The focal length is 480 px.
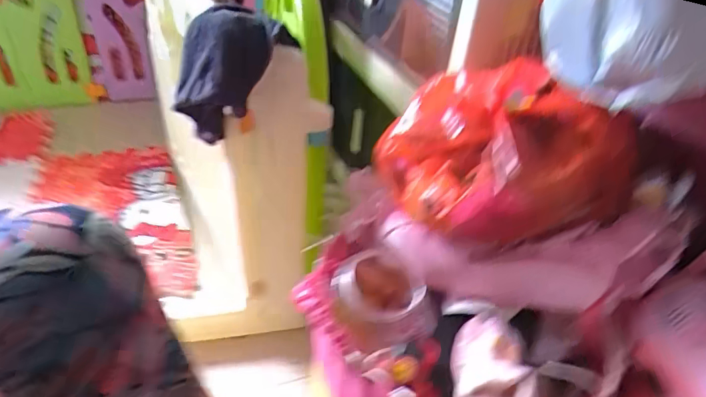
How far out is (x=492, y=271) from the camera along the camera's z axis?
0.506 metres

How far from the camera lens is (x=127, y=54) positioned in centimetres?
148.6

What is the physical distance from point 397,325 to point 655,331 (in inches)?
10.43

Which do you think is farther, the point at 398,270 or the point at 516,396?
the point at 398,270

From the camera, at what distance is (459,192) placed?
18.21 inches

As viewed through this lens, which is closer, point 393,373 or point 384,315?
point 393,373

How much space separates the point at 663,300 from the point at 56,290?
0.568 metres

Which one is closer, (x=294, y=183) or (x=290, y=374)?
(x=294, y=183)

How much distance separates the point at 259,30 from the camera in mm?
532

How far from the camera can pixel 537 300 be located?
0.511 m

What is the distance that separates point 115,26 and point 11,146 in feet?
1.476

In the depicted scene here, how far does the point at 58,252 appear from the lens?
1.009 feet

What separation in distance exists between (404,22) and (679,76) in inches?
23.69

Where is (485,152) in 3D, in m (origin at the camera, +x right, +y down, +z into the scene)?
(0.131, -0.045, 0.469)

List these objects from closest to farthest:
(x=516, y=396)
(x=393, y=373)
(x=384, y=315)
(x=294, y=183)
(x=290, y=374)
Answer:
(x=516, y=396)
(x=393, y=373)
(x=384, y=315)
(x=294, y=183)
(x=290, y=374)

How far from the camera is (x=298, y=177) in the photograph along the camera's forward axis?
0.735 metres

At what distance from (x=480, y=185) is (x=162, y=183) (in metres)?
0.941

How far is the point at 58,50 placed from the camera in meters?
1.415

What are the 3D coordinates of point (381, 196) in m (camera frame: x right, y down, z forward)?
(0.035, -0.002, 0.581)

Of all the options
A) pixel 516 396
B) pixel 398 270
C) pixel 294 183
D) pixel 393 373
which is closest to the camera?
pixel 516 396

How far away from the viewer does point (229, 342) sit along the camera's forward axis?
2.885 ft

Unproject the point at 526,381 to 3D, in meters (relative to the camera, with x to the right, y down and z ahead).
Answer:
(0.147, 0.155, 0.404)

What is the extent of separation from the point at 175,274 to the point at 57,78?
0.906 m
